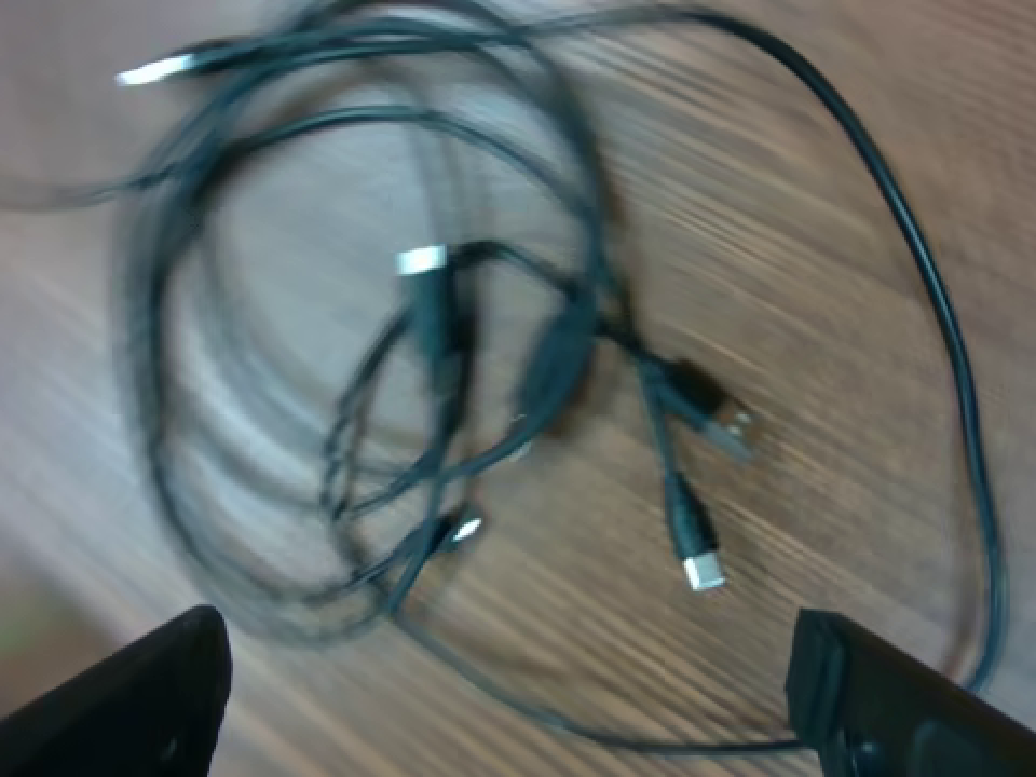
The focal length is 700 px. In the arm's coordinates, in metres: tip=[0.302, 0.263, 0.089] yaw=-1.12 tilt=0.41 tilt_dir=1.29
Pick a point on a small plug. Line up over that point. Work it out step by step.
Small plug: at (687, 514)
Going straight down, the gripper lands at: (635, 459)
Error right in the image ≈ 0.015 m
Error up in the image ≈ -0.013 m
Image right, in the arm's axes = (cos(yaw), sin(yaw)) = (cos(-1.12), sin(-1.12)) = (0.436, -0.900)
Image up, in the arm's axes = (-sin(yaw), cos(yaw)) = (0.900, 0.436)
Move = error right × image right + error up × image up = 0.015 × (0.436, -0.900) + (-0.013) × (0.900, 0.436) = (-0.005, -0.019) m
Target = tip + move = (0.302, 0.263) + (-0.005, -0.019) = (0.297, 0.244) m
Length of the move = √((-0.005)² + (-0.019)²) = 0.01965 m
Lined up already (within 0.02 m)? 0.01965 < 0.02, so yes
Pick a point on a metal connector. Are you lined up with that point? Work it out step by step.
Metal connector: at (702, 564)
Going straight down, the gripper lands at: (635, 459)
Error right in the image ≈ 0.020 m
Error up in the image ≈ -0.026 m
Image right, in the arm's axes = (cos(yaw), sin(yaw)) = (cos(-1.12), sin(-1.12)) = (0.436, -0.900)
Image up, in the arm's axes = (-sin(yaw), cos(yaw)) = (0.900, 0.436)
Move = error right × image right + error up × image up = 0.020 × (0.436, -0.900) + (-0.026) × (0.900, 0.436) = (-0.015, -0.029) m
Target = tip + move = (0.302, 0.263) + (-0.015, -0.029) = (0.287, 0.234) m
Length of the move = √((-0.015)² + (-0.029)²) = 0.033 m
Lined up (within 0.02 m)? 0.033 ≥ 0.02, so no
